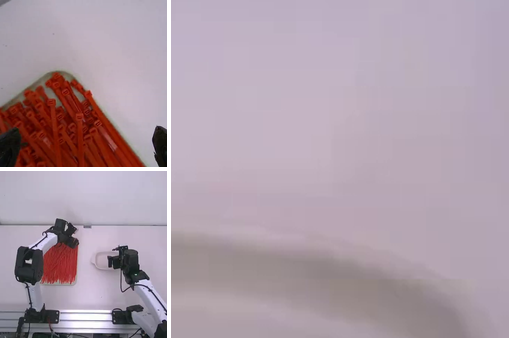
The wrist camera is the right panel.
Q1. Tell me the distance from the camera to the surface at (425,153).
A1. About 331 mm.

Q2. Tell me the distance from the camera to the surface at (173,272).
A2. About 264 mm.

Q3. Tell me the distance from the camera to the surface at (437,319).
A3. About 247 mm.

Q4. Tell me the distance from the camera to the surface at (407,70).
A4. About 364 mm.

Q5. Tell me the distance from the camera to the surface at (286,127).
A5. About 335 mm.

